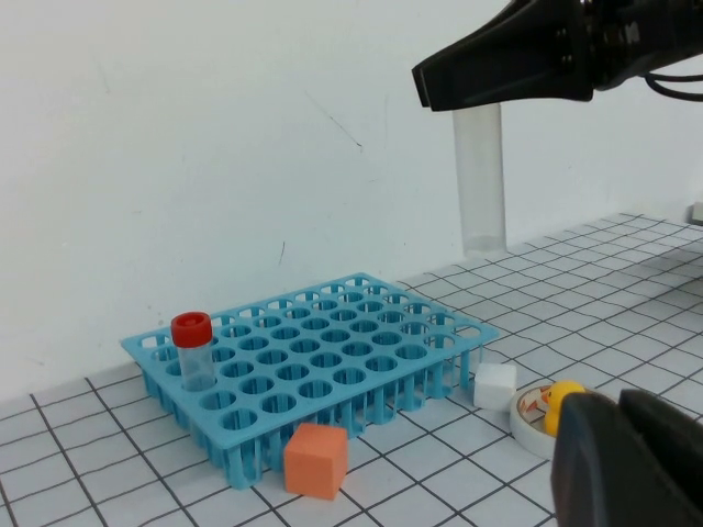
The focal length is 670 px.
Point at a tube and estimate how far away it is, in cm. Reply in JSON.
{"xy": [480, 176], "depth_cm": 35.7}
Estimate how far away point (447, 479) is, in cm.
49.8
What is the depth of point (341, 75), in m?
0.736
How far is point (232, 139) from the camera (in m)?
0.677
